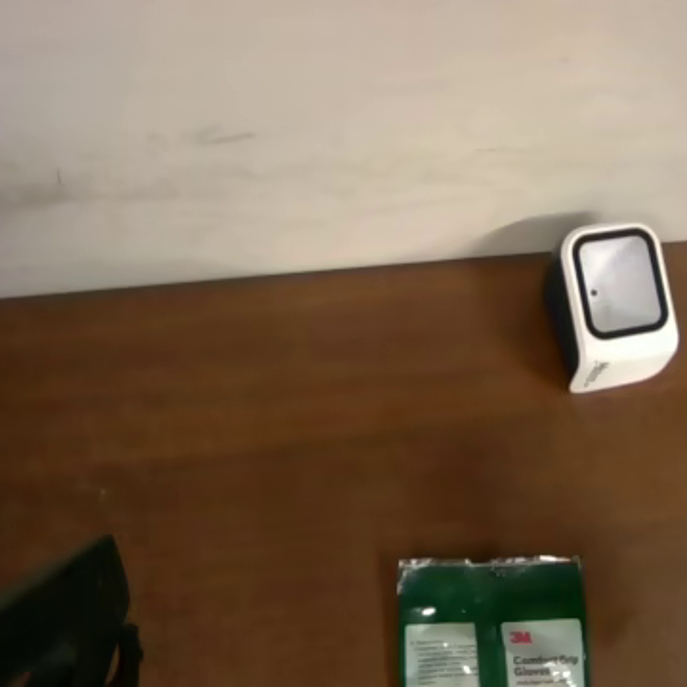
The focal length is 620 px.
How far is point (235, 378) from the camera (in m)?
0.507
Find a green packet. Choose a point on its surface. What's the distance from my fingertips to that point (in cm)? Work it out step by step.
Where the fingertips would meet: at (431, 565), depth ≈ 9.5 cm
Green packet: at (491, 613), depth ≈ 45.4 cm
Forward = object depth − fingertip depth = 45.4 − 9.5 = 35.9 cm
Right of the fingertips ≈ 4.1 cm
Down from the fingertips ≈ 16.2 cm
Total distance = √(forward² + right² + down²) = √(35.9² + 4.1² + 16.2²) = 39.6 cm
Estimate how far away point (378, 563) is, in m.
0.464
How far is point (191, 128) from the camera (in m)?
0.377
